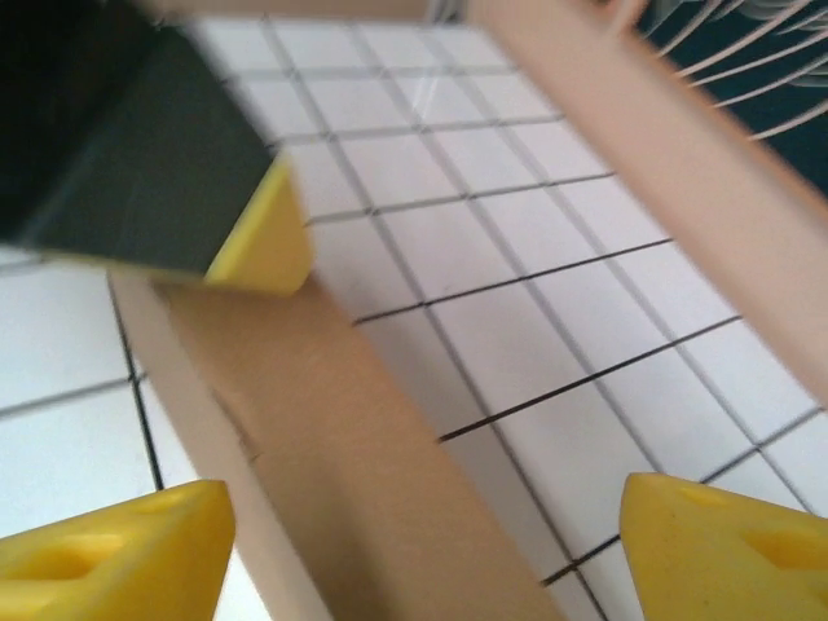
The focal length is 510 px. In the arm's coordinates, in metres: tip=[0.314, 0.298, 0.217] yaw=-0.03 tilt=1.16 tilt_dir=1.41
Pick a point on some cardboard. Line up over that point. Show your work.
Cardboard: at (397, 542)
Where the gripper would land: (378, 556)
Offset right in the picture ≈ 0.004 m
Offset up in the picture ≈ 0.003 m
Picture right, in the arm's axes = (cos(yaw), sin(yaw)) = (cos(-0.03), sin(-0.03)) = (1.000, -0.030)
Picture up, in the arm's axes = (-sin(yaw), cos(yaw)) = (0.030, 1.000)
Move = offset right × picture right + offset up × picture up = 0.004 × (1.000, -0.030) + 0.003 × (0.030, 1.000) = (0.004, 0.003) m
Target = tip + move = (0.314, 0.298) + (0.004, 0.003) = (0.318, 0.301) m
Distance to move = √(0.004² + 0.003²) = 0.005 m
Lined up before the move (within 0.02 m)? 0.005 < 0.02, so yes
